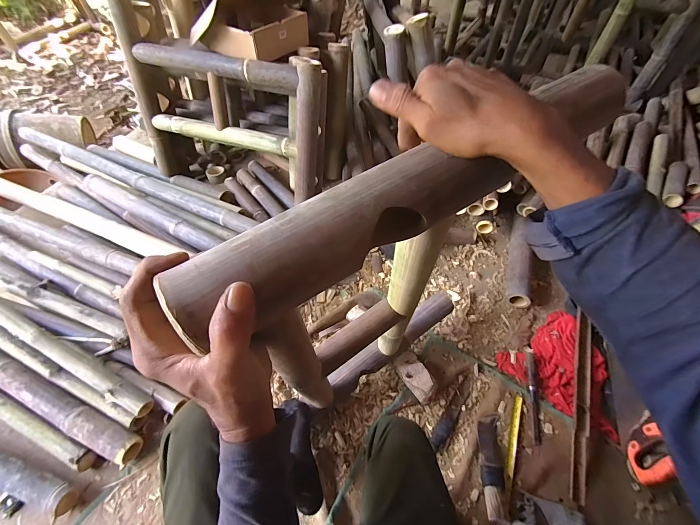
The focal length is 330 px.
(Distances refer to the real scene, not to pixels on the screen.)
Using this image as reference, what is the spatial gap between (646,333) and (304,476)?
66.9 centimetres

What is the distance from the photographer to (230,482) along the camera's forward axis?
0.260 m

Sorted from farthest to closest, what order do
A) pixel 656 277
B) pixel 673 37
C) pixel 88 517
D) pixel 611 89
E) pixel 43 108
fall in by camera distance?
pixel 43 108 → pixel 673 37 → pixel 88 517 → pixel 611 89 → pixel 656 277

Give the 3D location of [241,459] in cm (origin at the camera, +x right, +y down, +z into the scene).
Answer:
(-8.4, 15.3, 25.8)

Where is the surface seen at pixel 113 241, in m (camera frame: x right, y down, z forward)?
(-0.795, -0.071, 1.111)

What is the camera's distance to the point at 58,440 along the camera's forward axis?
79.8cm

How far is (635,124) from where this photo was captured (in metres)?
1.342

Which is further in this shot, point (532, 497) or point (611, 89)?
point (532, 497)

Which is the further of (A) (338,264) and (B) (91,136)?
(B) (91,136)

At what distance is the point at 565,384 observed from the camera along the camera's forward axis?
0.913 m

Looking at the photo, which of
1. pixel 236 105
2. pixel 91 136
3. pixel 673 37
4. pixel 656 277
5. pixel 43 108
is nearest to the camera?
pixel 656 277

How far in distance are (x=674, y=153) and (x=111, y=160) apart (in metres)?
2.204

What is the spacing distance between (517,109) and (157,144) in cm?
137.2

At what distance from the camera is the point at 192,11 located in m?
1.231

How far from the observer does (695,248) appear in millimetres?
236

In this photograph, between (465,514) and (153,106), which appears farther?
(153,106)

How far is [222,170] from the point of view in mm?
1441

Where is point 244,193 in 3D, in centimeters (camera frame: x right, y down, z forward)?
(-42.6, -27.7, 133.4)

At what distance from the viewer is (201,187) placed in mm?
1319

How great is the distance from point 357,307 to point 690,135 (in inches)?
61.94

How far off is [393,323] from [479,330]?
53.3 cm

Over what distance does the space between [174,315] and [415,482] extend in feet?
1.664

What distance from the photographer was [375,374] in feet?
3.116
